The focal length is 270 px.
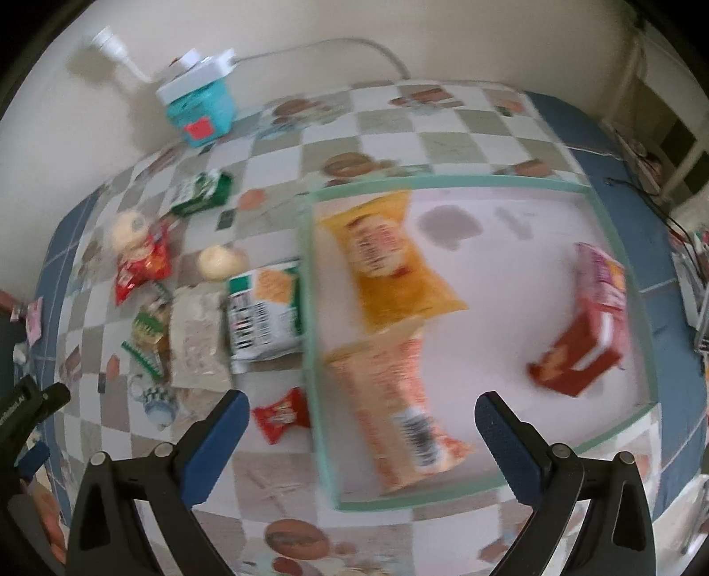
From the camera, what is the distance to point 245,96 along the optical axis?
330mm

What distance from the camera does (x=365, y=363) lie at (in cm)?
14.9

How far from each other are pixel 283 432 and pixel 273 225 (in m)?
0.18

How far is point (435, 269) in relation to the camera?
0.665 ft

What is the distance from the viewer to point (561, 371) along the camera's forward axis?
13.4 centimetres

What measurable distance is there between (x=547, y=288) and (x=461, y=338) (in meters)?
0.09

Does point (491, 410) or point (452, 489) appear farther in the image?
point (452, 489)

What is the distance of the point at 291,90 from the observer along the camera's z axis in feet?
1.11

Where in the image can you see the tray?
(444,182)

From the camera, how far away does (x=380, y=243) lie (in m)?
0.16

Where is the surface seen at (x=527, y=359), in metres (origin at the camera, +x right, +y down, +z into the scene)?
(0.128, 0.050, 0.168)

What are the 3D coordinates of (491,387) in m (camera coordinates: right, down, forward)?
(0.096, 0.068, 0.165)

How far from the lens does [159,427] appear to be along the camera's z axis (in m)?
0.18

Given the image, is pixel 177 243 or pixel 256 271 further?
pixel 177 243

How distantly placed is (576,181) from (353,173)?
0.27 m

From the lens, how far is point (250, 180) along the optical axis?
10.63 inches

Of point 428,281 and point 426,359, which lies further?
point 426,359

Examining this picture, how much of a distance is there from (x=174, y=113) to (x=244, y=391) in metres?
0.36
